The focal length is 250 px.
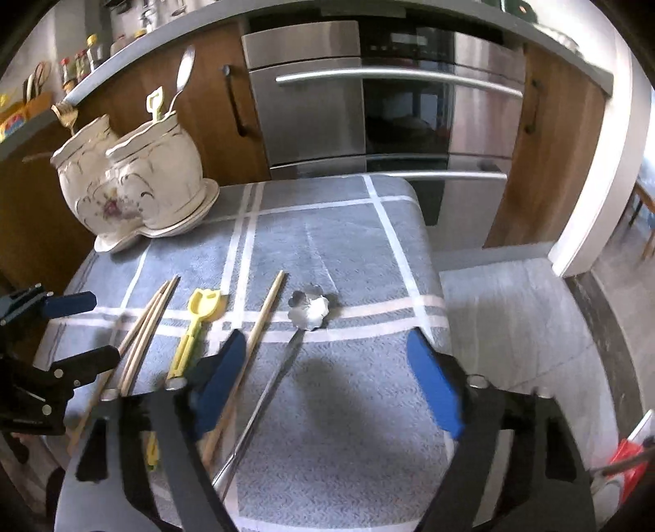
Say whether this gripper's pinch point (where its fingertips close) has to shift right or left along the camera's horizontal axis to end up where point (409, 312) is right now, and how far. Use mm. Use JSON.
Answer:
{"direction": "right", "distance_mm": 51}

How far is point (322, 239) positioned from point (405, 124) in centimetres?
38.5

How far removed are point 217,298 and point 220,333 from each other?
0.088ft

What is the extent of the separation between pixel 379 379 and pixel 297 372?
4.6 cm

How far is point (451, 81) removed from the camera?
0.317 meters

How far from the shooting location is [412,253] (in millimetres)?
180

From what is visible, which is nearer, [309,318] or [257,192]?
[309,318]

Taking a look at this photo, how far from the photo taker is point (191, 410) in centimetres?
6.3

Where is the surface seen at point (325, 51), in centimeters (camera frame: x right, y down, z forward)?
(0.2, -37.6, 31.7)

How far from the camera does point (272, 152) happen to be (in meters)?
0.464

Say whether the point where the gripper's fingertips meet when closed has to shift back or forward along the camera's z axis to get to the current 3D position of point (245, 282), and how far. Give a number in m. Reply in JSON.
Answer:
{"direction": "forward", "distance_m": 0.051}

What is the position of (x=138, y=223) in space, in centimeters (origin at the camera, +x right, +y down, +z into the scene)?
(-19.9, -4.8, 21.3)

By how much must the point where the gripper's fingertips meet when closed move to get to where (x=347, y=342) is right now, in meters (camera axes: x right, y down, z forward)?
(0.012, 0.006, 0.012)

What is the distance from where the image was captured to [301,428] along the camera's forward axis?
11.0 cm

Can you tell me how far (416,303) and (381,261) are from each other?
4.2 cm

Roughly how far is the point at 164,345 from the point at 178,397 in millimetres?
111

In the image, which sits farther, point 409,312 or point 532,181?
point 532,181

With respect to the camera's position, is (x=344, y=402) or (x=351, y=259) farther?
(x=351, y=259)

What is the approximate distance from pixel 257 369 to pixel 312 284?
0.068 meters

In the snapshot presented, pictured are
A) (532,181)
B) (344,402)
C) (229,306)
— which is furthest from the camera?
(532,181)

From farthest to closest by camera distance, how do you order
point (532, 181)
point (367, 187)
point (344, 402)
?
point (532, 181)
point (367, 187)
point (344, 402)

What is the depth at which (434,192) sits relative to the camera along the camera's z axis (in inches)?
21.23

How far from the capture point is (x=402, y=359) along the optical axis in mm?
129

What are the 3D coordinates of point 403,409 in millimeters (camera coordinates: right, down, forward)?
(41, 72, 110)

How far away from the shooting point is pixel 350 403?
11.7 cm

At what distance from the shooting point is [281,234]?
0.212 m

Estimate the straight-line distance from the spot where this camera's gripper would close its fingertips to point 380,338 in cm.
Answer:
3.3
